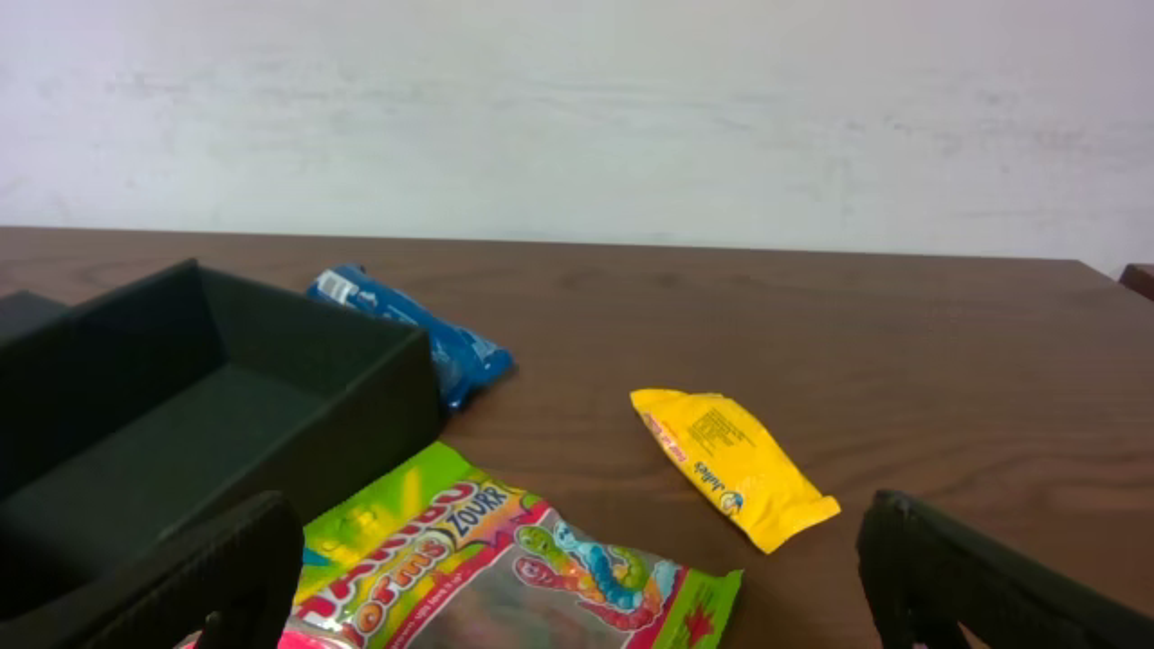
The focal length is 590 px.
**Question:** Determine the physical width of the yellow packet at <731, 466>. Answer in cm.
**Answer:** 5.1 cm

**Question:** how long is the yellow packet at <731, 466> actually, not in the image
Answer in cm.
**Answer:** 11.5 cm

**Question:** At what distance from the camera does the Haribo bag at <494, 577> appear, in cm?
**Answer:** 24.6 cm

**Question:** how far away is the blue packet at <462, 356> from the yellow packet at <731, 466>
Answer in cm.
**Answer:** 18.1 cm

